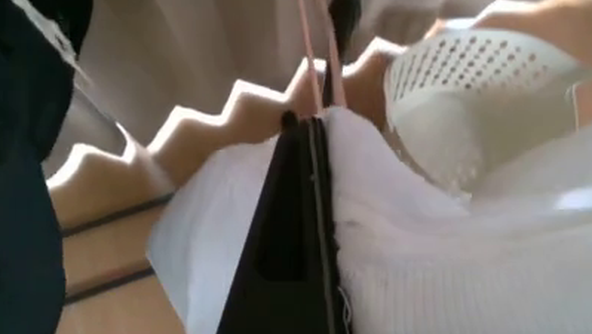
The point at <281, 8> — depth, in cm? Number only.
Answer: 93.5
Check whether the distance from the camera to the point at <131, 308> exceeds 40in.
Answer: Yes.
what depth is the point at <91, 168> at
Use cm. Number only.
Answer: 130.8
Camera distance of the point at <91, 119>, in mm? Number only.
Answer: 1080
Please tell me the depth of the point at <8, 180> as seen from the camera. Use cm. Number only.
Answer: 42.0
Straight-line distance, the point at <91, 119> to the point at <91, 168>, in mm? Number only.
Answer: 271
